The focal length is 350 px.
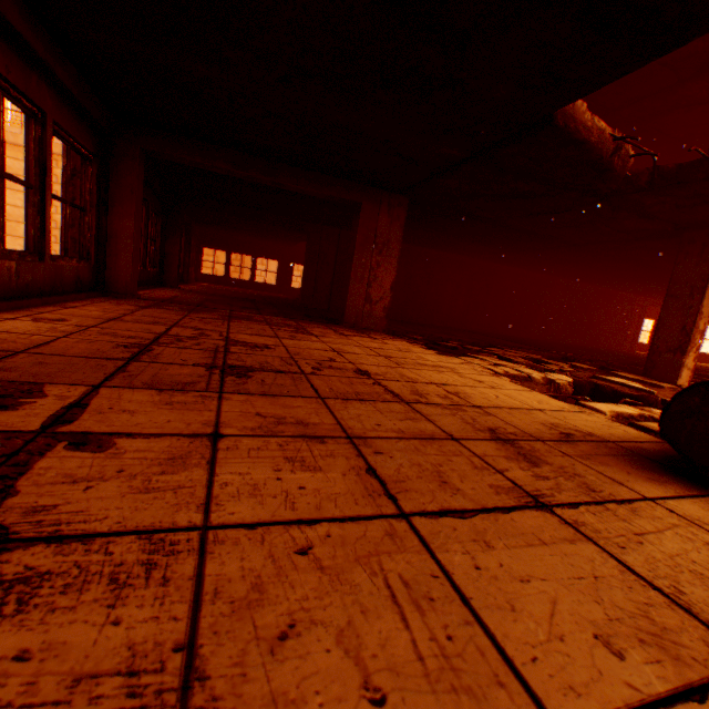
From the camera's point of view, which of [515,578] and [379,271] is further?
[379,271]

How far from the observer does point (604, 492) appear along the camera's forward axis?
56.4 inches

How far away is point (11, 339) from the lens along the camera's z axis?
2293mm

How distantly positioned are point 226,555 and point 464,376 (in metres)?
3.12

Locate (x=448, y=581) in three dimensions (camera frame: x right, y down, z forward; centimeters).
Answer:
(22, 53, 83)

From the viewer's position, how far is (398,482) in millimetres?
1252

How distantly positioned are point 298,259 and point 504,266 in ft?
39.0

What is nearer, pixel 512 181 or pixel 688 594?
pixel 688 594

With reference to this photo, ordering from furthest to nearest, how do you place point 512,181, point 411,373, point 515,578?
point 512,181
point 411,373
point 515,578

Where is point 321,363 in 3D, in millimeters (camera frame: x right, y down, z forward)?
(-283, 81, 3066)

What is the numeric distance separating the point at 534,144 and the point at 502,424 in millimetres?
3667

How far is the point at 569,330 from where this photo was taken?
15.6 metres

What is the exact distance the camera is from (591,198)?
5.68 metres

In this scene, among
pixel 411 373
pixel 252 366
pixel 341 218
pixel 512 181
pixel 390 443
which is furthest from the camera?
pixel 341 218

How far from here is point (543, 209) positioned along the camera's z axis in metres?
6.53

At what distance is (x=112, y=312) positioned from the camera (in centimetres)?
405

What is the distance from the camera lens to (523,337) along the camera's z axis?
584 inches

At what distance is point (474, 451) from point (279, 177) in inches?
237

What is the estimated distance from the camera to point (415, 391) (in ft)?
8.57

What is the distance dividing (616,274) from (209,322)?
13.0 meters

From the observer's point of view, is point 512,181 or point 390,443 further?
point 512,181

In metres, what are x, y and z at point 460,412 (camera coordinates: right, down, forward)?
(0.67, 0.37, 2.25)

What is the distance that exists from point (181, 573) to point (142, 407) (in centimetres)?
102
